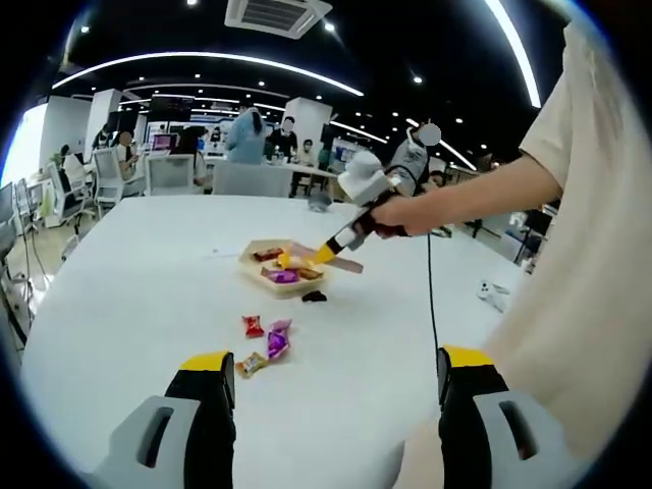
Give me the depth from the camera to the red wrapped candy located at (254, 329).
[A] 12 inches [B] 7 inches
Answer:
A
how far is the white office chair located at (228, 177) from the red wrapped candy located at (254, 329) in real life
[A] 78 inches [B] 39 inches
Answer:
B
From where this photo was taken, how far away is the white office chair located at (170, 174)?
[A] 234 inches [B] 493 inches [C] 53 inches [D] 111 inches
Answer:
C
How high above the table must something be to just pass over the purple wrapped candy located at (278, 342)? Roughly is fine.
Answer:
1 inch
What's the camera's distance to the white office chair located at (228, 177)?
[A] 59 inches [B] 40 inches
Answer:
B
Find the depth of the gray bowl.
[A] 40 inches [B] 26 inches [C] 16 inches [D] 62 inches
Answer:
A
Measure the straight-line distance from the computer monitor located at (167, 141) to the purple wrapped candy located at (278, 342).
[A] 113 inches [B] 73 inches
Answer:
A
